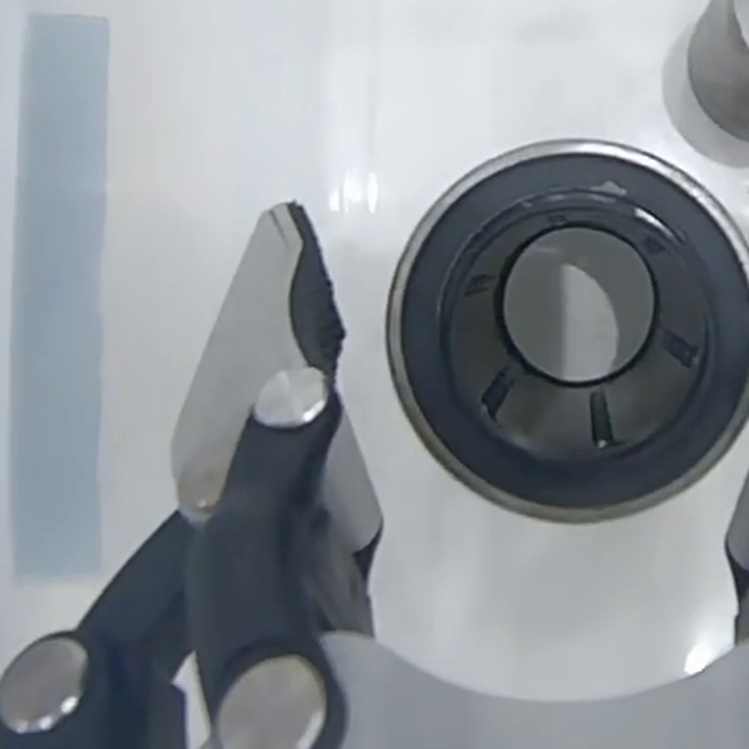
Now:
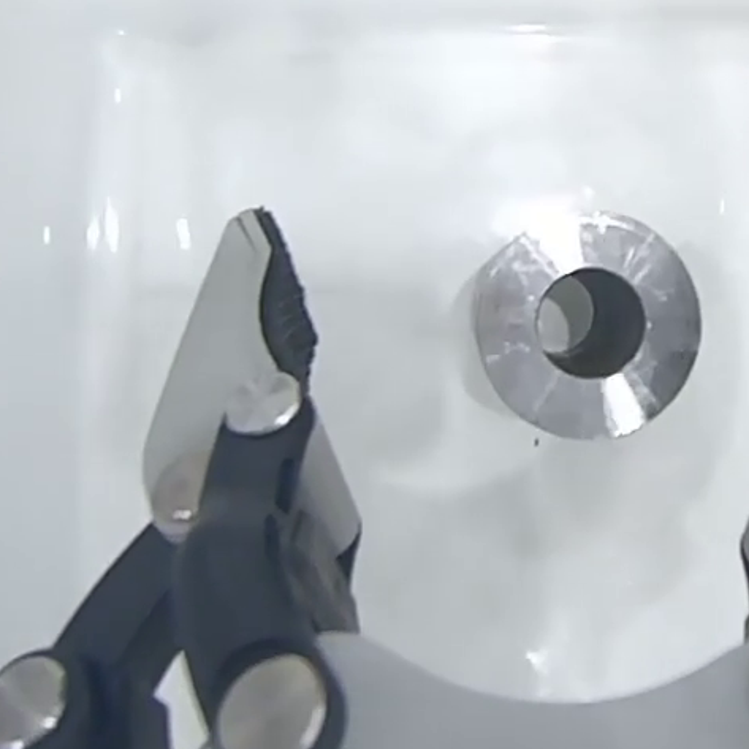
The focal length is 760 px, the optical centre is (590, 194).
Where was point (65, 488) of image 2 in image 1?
[315, 205]
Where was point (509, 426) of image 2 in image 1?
[726, 170]
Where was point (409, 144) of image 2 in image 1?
out of view
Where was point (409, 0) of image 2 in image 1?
out of view
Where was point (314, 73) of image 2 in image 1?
out of view
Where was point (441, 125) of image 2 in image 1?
out of view
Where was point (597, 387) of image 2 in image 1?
out of view
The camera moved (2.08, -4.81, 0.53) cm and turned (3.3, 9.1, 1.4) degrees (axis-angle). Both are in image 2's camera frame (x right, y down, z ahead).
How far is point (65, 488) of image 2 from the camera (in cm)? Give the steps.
Same point in image 1: (315, 205)
Lens distortion: too large to triangulate
Estimated depth ≈ 15.6 cm
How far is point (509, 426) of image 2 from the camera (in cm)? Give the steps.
Same point in image 1: (726, 170)
Lens distortion: small
Without the rotation = (726, 170) rotated by (-3.3, -9.1, -1.4) degrees = (604, 212)
Disparity in y = 212 - 426 = -214 px
Pixels from centre = 212 - 194 = 18 px
Depth = (focal length × move down - pixels from centre × move ahead) / disparity = (760 × (-4.81) - 18 × 0.53) / (-214) = (-3655.6 - 9.54) / (-214) = -3665.14 / (-214) = 17.1 cm
